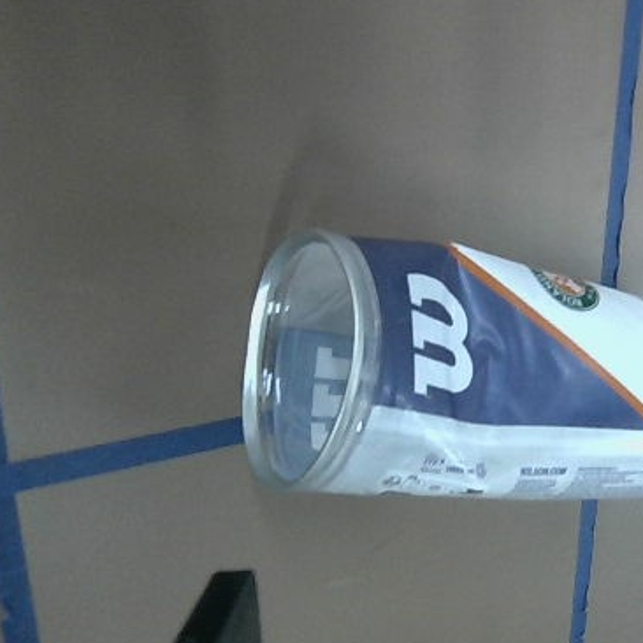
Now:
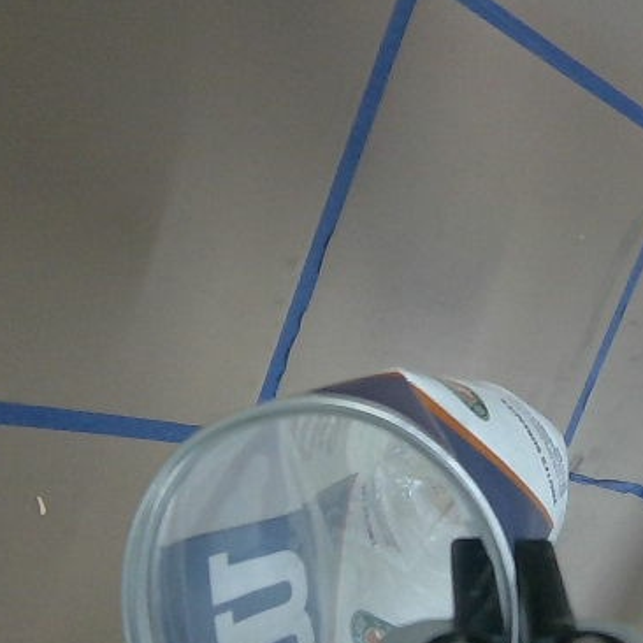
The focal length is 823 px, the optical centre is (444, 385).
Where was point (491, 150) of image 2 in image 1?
out of view
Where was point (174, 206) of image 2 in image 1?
[472, 113]
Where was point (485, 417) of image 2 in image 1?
moved
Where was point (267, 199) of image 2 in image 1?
[562, 67]
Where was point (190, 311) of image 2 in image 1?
[516, 230]
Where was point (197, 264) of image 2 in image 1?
[510, 173]
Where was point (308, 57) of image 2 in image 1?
out of view
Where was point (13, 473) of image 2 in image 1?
hidden
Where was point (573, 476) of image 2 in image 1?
out of view
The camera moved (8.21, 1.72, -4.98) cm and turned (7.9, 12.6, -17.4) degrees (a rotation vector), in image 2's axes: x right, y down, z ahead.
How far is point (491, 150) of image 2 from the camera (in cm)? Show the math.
Same point in image 1: out of view, so can't triangulate
Estimated depth ≈ 43.6 cm
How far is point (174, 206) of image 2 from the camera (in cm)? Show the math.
Same point in image 1: (472, 113)
Lens distortion: small
With the camera's turn undone = (472, 113) rotated by (-7.9, -12.6, 17.4) degrees = (356, 225)
Parallax in x = 356 − 174 = 182 px
Pixels from centre = 356 − 444 = -88 px
Depth = (focal length × move right − pixels from centre × move ahead) / parallax = (823 × 8.21 − (-88) × (-4.98)) / 182 = (6756.83 − 438.24) / 182 = 6318.59 / 182 = 34.7 cm
